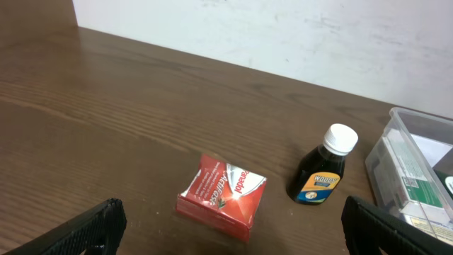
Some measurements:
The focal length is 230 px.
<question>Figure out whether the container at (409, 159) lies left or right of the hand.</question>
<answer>Right</answer>
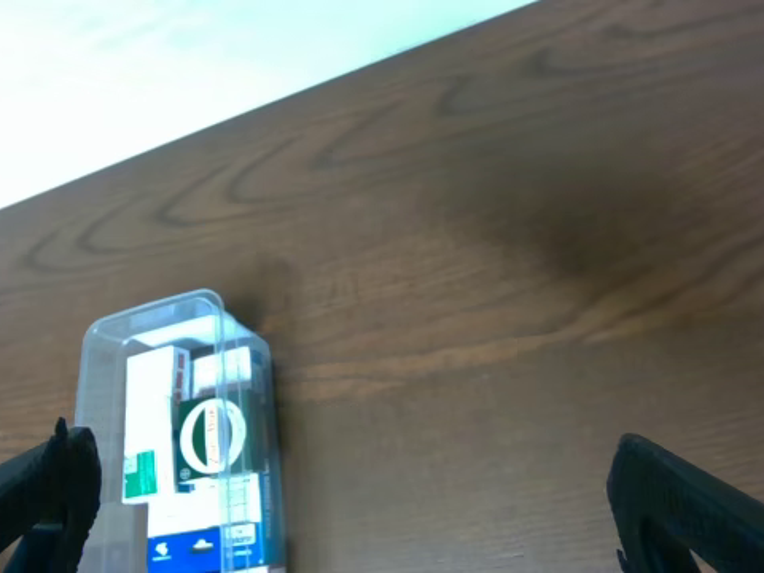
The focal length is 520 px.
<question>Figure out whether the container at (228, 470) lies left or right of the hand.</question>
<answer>Left</answer>
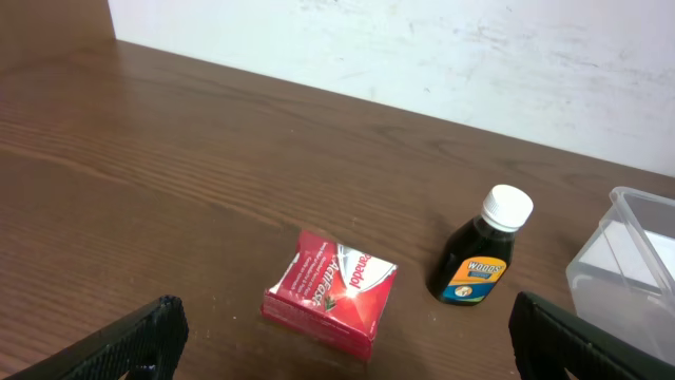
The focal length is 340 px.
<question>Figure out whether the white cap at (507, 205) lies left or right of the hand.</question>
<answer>Right</answer>
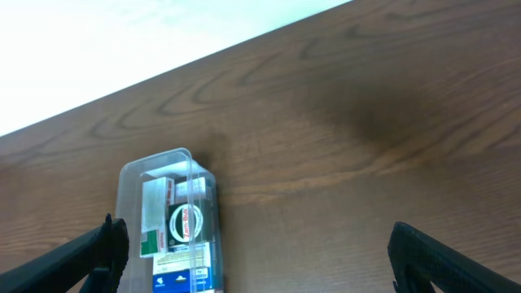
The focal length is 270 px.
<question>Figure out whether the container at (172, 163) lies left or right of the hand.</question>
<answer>Left</answer>
